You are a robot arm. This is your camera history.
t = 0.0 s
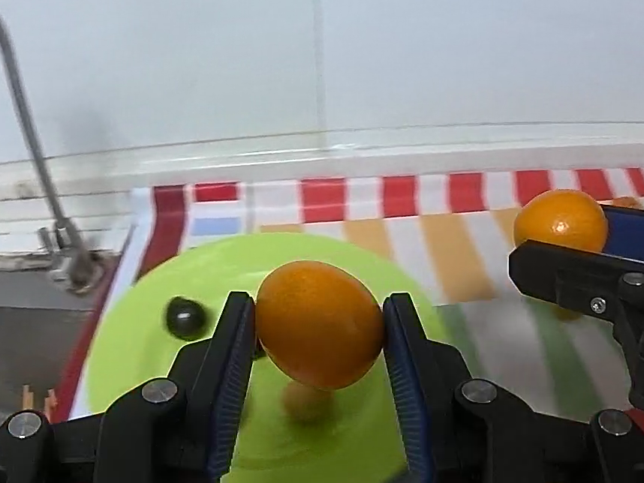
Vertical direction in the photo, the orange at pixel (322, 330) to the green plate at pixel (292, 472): down.
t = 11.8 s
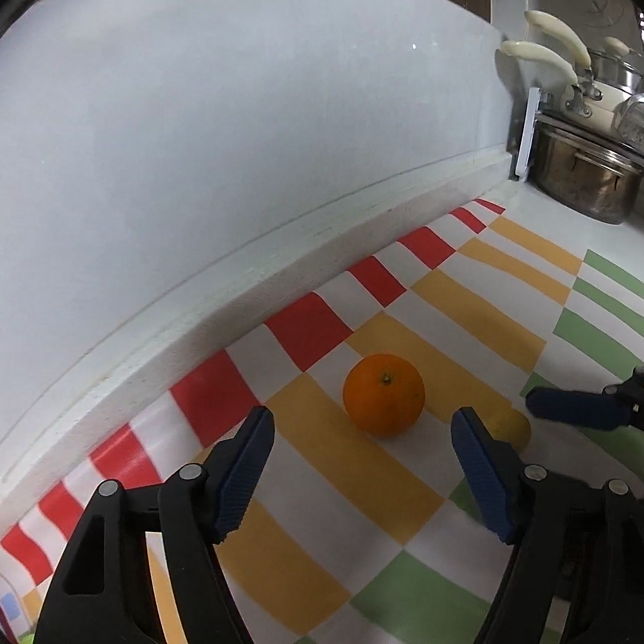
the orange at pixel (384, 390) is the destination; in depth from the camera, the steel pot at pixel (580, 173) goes closer
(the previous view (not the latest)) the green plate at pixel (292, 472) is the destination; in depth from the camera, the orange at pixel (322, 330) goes farther
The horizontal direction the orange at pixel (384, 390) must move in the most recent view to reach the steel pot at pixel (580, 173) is right.
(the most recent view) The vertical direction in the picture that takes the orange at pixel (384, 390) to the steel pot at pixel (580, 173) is up.
